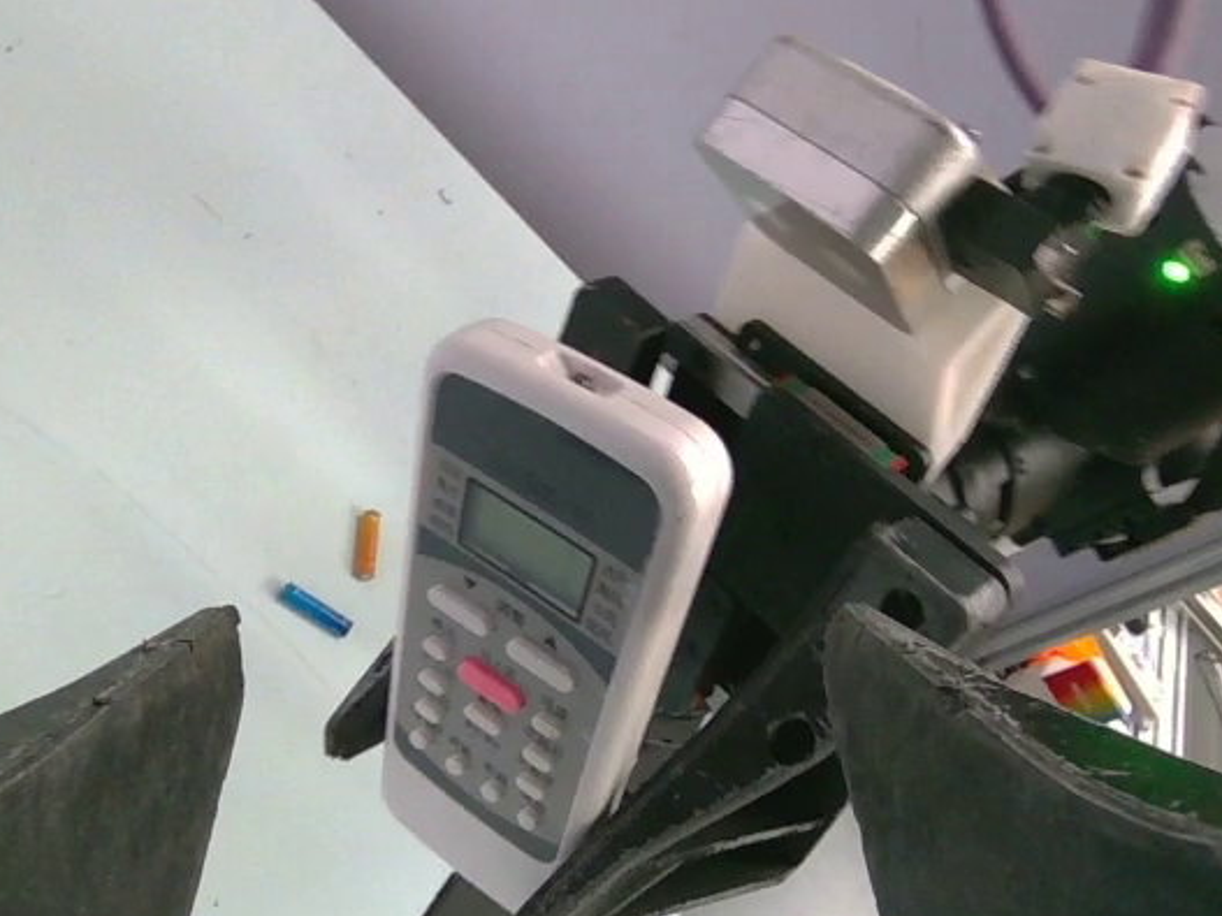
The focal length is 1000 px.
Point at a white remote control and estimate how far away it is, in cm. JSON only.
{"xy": [576, 474], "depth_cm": 14.5}
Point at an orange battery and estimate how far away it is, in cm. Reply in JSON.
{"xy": [369, 515], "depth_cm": 60.1}
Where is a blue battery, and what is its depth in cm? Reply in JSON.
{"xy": [295, 597], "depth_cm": 55.0}
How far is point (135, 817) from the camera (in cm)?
10.8
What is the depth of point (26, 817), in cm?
8.6
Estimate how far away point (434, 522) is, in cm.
16.7
